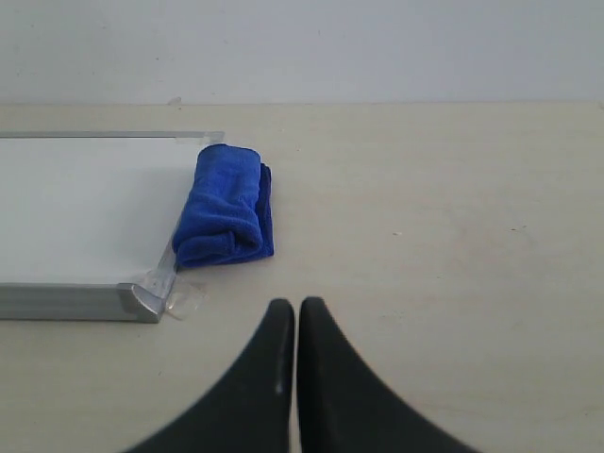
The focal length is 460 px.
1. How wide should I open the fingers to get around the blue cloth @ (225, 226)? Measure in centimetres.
The blue cloth @ (225, 226): about 8.1 centimetres.
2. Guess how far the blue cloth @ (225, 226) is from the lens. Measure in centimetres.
37.9 centimetres or so.
